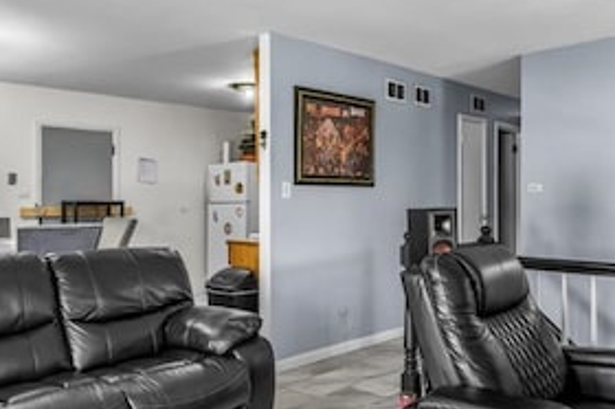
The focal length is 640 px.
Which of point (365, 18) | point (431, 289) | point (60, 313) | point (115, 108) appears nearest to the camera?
point (431, 289)

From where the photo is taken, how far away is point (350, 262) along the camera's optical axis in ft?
18.2

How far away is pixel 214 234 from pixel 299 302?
2660mm

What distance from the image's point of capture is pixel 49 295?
293 cm

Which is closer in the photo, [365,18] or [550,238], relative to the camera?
[365,18]

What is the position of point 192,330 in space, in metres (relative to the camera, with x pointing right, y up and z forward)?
(-0.58, -0.63, 3.18)

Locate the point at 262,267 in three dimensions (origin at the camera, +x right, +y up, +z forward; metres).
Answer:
(-0.35, -0.48, 4.84)

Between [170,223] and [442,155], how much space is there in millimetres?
3683

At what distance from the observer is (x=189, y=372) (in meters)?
2.79

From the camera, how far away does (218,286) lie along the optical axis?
481 cm

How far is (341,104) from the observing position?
5.36 meters

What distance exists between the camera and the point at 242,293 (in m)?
4.74

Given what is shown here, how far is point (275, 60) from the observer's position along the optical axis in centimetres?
488

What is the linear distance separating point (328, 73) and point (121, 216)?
3577mm

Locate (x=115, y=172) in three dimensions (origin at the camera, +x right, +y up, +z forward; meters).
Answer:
(-2.37, 0.39, 7.70)

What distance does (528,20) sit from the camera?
461 cm

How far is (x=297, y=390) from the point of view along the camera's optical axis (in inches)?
171

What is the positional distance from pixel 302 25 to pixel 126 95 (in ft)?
12.1

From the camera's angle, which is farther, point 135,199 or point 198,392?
point 135,199

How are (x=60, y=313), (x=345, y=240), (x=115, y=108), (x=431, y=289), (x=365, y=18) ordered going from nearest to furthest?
(x=431, y=289) < (x=60, y=313) < (x=365, y=18) < (x=345, y=240) < (x=115, y=108)

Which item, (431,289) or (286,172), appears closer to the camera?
(431,289)

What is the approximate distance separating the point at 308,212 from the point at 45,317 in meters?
2.59

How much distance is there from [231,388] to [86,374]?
0.65 metres
